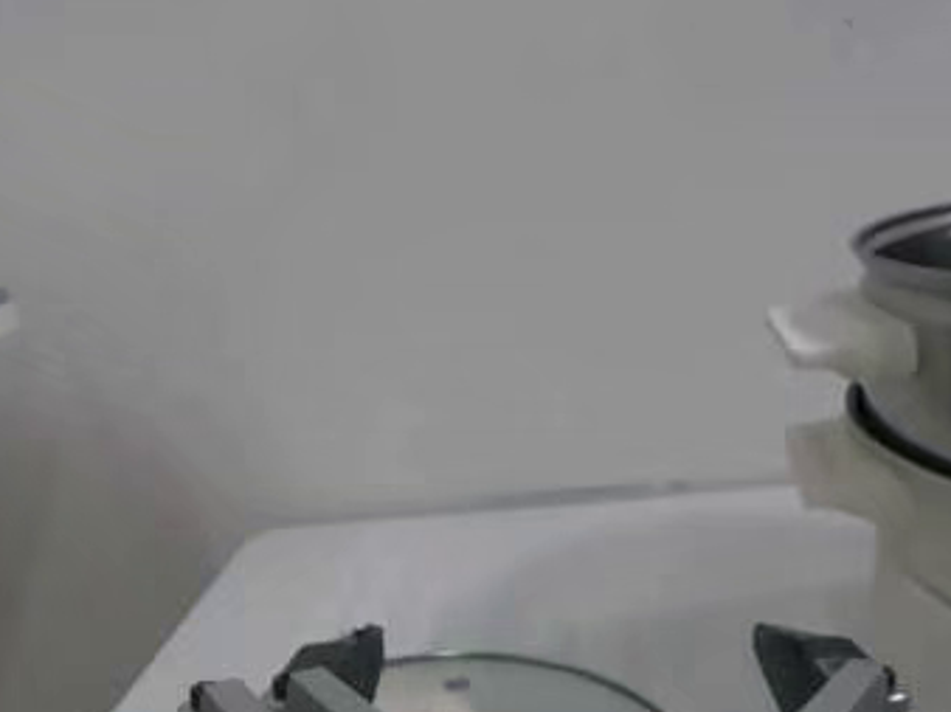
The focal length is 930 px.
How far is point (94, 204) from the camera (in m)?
0.683
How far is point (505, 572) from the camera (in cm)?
61.9
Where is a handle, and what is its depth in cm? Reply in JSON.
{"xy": [837, 330], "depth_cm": 35.1}
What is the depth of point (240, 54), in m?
0.642
